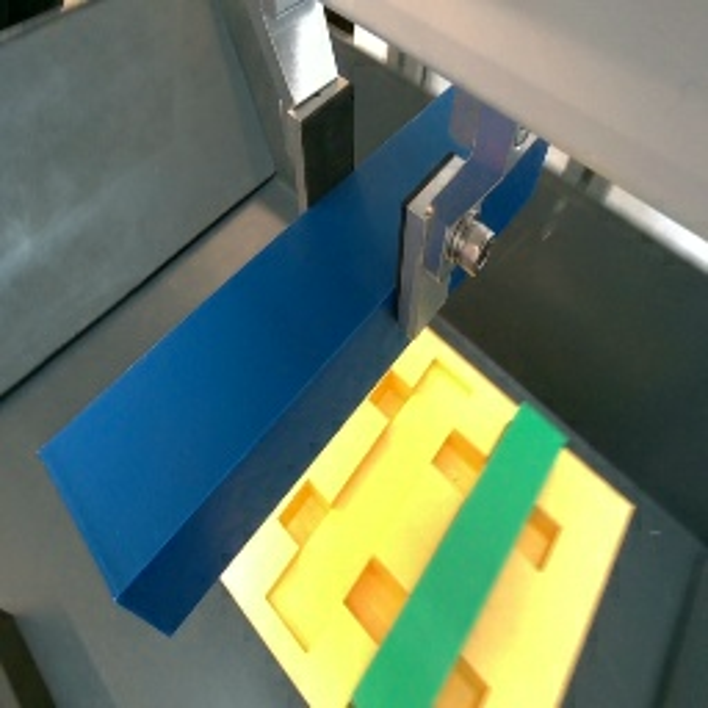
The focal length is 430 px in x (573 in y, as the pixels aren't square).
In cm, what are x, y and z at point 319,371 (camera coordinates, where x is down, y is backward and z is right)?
(0.4, -11.8, -0.7)

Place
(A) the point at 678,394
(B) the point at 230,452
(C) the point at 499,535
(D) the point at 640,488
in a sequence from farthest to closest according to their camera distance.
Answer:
(D) the point at 640,488 > (A) the point at 678,394 > (C) the point at 499,535 > (B) the point at 230,452

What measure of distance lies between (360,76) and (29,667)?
1.564 feet

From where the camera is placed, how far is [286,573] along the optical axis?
11.97 inches

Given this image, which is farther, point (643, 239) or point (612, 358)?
point (612, 358)

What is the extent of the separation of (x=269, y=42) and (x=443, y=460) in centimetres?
29.3

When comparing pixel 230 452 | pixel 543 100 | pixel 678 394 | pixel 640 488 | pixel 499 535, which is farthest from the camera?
pixel 640 488

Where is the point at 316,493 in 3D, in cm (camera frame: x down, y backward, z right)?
(8.0, -32.8, -2.2)

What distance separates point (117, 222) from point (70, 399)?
148mm

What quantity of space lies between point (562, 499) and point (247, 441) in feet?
0.967

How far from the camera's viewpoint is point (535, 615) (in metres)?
0.288

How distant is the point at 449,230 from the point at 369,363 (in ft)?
0.139

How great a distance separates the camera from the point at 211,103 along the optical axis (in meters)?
0.516

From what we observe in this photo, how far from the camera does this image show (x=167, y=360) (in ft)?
0.387

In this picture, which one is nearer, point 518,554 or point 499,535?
point 499,535

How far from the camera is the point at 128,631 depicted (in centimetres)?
32.5

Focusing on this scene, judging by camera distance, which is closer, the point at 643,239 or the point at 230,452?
the point at 230,452

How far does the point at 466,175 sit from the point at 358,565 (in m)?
0.244

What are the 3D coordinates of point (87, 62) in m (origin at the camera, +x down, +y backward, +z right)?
(-0.230, -0.448, -0.272)

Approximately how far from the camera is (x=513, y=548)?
12.06 inches

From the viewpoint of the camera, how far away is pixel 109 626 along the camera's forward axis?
1.069ft

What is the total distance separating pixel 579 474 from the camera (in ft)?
1.095

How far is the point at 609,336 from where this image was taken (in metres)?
0.351
